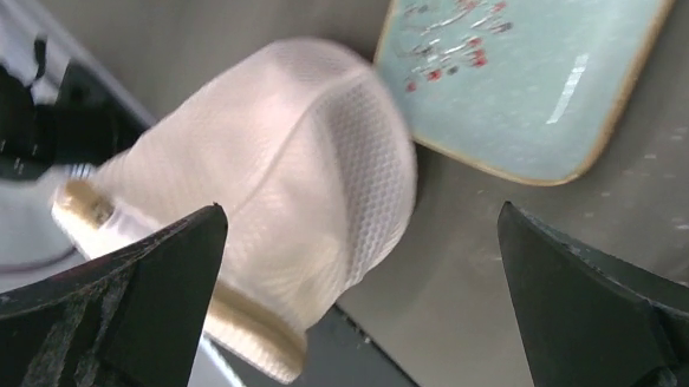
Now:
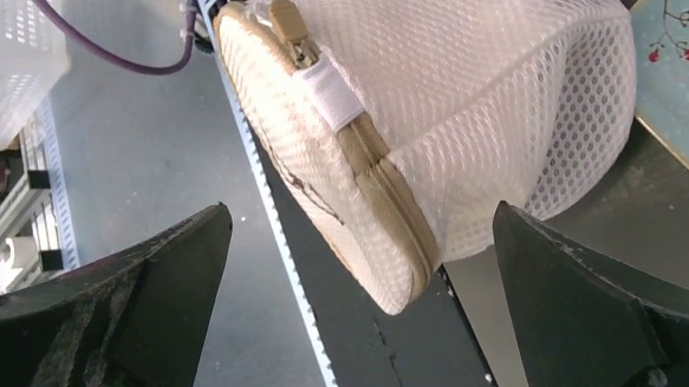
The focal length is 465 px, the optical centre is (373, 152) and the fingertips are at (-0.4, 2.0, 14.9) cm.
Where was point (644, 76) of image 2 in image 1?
[408, 105]
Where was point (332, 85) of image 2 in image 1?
[130, 225]
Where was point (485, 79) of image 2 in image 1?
[262, 168]
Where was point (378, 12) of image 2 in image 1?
[168, 151]
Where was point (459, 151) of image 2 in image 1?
[254, 230]
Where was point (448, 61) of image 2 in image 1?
[231, 166]
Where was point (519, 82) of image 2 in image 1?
[292, 157]
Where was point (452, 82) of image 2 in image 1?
[236, 180]
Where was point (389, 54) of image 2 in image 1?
[179, 180]
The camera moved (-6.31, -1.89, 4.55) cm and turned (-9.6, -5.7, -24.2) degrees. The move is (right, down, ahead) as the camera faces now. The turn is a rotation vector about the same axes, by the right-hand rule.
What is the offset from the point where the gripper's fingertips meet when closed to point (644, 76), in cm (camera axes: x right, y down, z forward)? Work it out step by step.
In image 1: (408, 105)
Lens distortion: small
With the camera's turn undone = (408, 105) rotated by (9.6, 5.7, 24.2) degrees = (489, 55)
Disparity in x = 489 - 644 = -155 px
Pixels from centre = 489 - 373 = 116 px
Depth = (focal length × move right - pixels from centre × move ahead) / disparity = (465 × (-6.31) - 116 × 4.55) / (-155) = (-2934.15 - 527.8) / (-155) = -3461.95 / (-155) = 22.3 cm
Right of the camera ≈ 13.2 cm
Down from the camera ≈ -3.7 cm
Offset = (right, down, depth) - fingertips = (13.2, -3.7, 22.3) - (-0.4, 2.0, 14.9) = (13.6, -5.7, 7.4) cm
If I closed now, would that point be between the fingertips? no
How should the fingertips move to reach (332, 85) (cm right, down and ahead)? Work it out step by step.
In image 1: (130, 225)
Lens distortion: small
With the camera's turn undone = (130, 225) rotated by (9.6, 5.7, 24.2) degrees = (192, 55)
Disparity in x = 192 - 332 = -140 px
Pixels from centre = 192 - 373 = -181 px
Depth = (focal length × move right - pixels from centre × move ahead) / disparity = (465 × (-6.31) - (-181) × 4.55) / (-140) = (-2934.15 - (-823.55)) / (-140) = -2110.6 / (-140) = 15.1 cm
Right of the camera = (x - centre x) × depth / focal length = (332 - 373) × 15.1 / 465 = -1.3 cm
Down from the camera = (y - centre y) × depth / focal length = (85 - 152) × 15.1 / 465 = -2.2 cm
Offset = (right, down, depth) - fingertips = (-1.3, -2.2, 15.1) - (-0.4, 2.0, 14.9) = (-0.9, -4.2, 0.2) cm
If I closed now, would that point be between the fingertips? no
